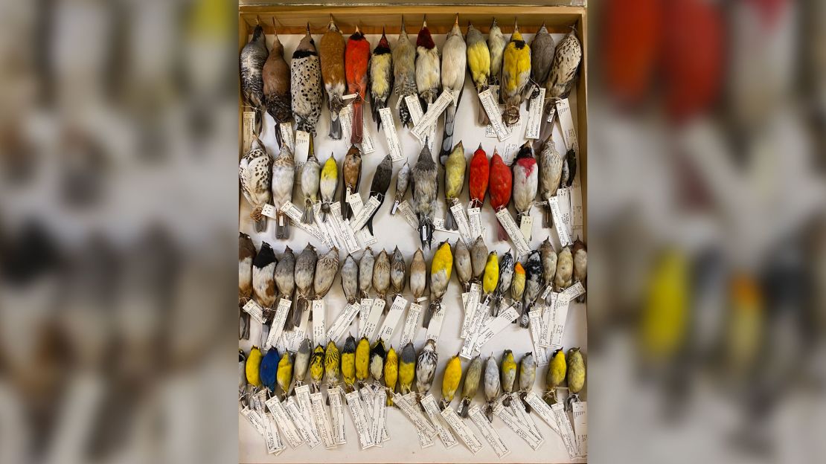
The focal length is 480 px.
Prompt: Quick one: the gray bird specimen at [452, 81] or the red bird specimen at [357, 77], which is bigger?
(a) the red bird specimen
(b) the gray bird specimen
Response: (b) the gray bird specimen

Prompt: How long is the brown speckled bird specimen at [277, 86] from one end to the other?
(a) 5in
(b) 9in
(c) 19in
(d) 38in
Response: (b) 9in

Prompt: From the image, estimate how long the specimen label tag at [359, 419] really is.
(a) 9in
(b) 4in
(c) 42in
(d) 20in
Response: (b) 4in

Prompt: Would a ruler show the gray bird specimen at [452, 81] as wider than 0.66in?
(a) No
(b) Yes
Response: (b) Yes

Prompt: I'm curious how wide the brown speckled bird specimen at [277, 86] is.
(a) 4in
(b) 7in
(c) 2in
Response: (c) 2in

